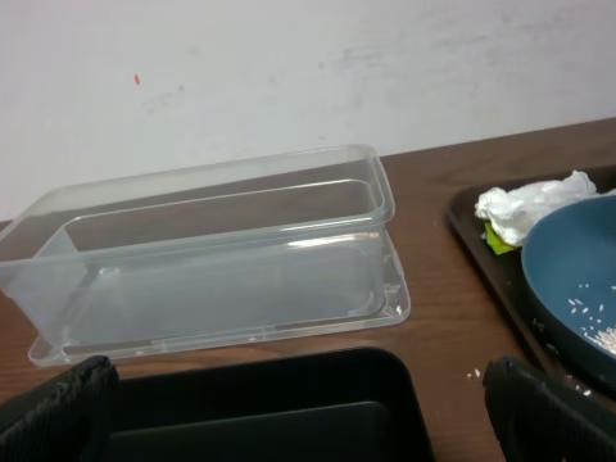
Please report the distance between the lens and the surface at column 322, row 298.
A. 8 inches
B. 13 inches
B.
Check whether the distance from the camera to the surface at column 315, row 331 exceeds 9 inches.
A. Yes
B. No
A.
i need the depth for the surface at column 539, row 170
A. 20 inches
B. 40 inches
A.
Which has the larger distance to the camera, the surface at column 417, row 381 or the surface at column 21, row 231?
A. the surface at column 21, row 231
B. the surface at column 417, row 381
A.
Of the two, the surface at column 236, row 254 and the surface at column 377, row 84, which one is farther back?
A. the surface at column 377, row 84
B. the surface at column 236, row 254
A.
